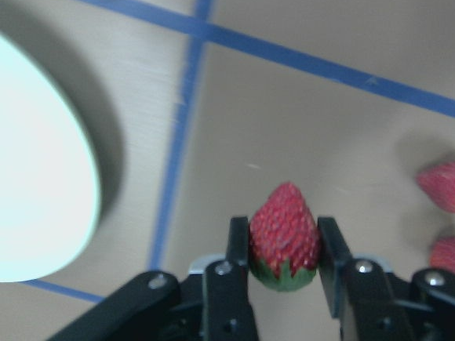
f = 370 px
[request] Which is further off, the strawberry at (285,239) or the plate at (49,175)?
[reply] The plate
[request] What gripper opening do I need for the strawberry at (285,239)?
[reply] ~27 mm
